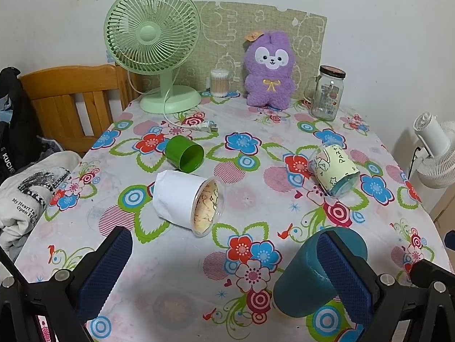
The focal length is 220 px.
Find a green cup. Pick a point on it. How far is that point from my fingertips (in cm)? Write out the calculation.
Where the fingertips would meet: pixel (222, 223), depth ≈ 13.1 cm
Green cup: pixel (177, 154), depth ≈ 35.2 cm
Forward = object depth - fingertip depth = 35.2 - 13.1 = 22.1 cm
Right of the fingertips ≈ -7.3 cm
Down from the fingertips ≈ -5.1 cm
Straight-line distance = √(forward² + right² + down²) = √(22.1² + (-7.3)² + (-5.1)²) = 23.8 cm
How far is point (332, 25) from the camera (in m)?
0.519
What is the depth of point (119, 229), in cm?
10.2
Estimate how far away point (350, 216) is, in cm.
30.8
